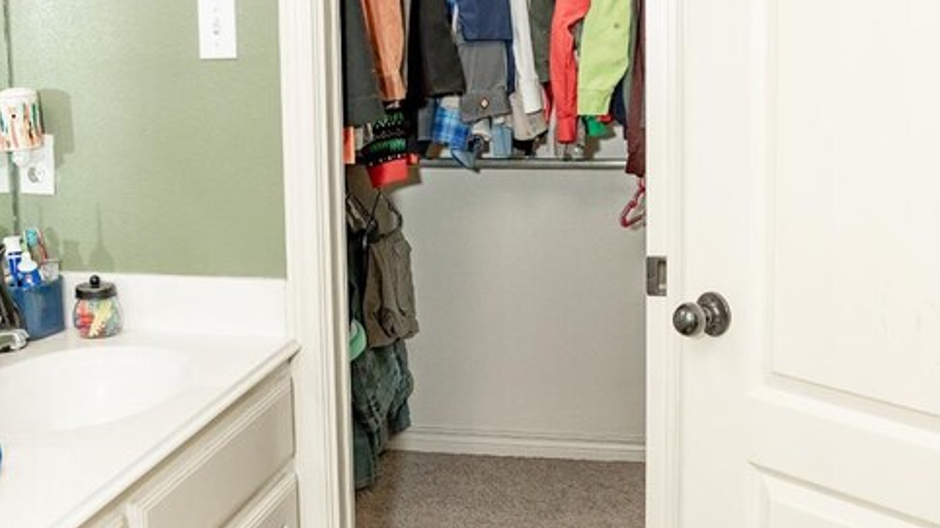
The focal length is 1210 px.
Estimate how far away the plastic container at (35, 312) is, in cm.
221.5
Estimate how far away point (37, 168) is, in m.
2.293
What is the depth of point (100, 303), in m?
2.227
